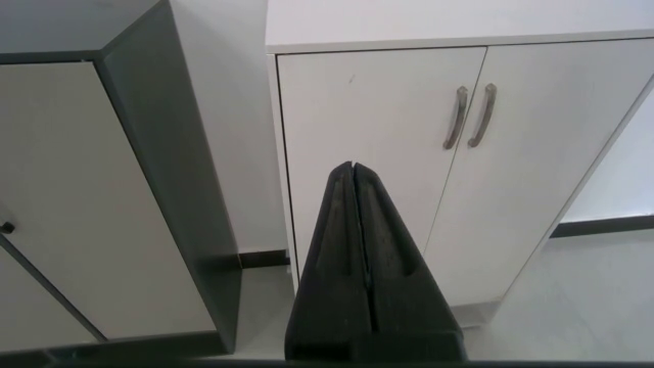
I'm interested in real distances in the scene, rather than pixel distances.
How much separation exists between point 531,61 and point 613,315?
39.67 inches

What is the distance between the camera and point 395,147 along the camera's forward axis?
20.78 inches

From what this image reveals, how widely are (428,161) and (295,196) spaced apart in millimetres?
233

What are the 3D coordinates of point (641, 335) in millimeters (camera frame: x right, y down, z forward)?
(949, 444, 987)

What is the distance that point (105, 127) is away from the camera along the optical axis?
1.469 ft

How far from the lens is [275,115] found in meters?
0.456

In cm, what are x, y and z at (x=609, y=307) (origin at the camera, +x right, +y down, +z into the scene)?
(90.2, 37.8, 103.9)

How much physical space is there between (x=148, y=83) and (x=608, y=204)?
4.779 ft

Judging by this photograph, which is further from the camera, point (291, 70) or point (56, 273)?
point (56, 273)

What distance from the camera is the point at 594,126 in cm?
55.9

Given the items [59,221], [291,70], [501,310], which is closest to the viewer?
[291,70]

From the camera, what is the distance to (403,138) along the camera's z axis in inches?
20.38

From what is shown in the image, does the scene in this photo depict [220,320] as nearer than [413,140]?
No

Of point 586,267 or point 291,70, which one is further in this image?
point 586,267

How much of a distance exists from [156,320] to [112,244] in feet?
0.891

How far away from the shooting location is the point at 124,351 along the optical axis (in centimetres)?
86.7

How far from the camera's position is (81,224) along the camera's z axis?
55.2cm

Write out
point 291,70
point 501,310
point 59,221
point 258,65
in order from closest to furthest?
point 291,70
point 59,221
point 258,65
point 501,310

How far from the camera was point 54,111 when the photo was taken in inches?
16.69

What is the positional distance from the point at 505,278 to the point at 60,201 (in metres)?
0.971

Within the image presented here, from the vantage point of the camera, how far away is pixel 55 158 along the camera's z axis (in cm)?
46.8

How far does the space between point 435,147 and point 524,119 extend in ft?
0.491

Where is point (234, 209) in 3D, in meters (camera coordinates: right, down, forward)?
(-0.265, 0.060, 0.961)
